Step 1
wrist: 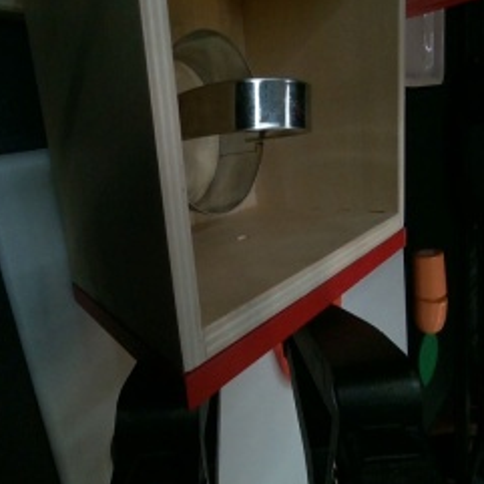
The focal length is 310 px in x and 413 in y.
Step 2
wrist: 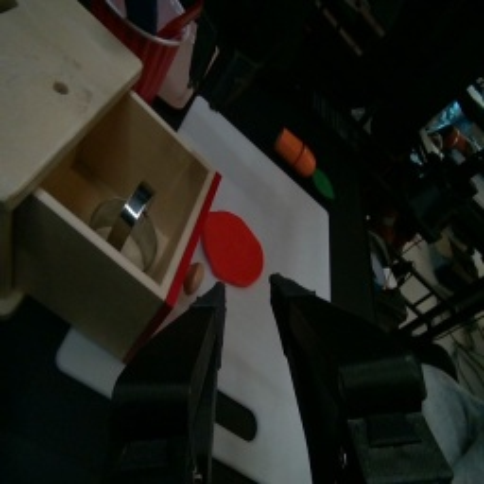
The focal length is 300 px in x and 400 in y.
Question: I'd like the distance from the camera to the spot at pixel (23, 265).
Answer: About 0.201 m

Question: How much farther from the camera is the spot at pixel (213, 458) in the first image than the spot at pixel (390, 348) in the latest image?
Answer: 0.037 m

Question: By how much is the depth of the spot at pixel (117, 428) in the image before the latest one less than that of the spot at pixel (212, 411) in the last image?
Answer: 0.039 m

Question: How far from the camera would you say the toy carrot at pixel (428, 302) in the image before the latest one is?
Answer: About 0.365 m

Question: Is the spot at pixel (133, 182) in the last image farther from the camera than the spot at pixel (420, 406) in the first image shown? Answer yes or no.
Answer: Yes

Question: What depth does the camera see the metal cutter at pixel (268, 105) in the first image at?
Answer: About 0.114 m

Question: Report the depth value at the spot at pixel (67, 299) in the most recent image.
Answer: About 0.211 m

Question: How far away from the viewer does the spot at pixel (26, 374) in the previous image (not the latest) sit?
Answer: About 0.134 m

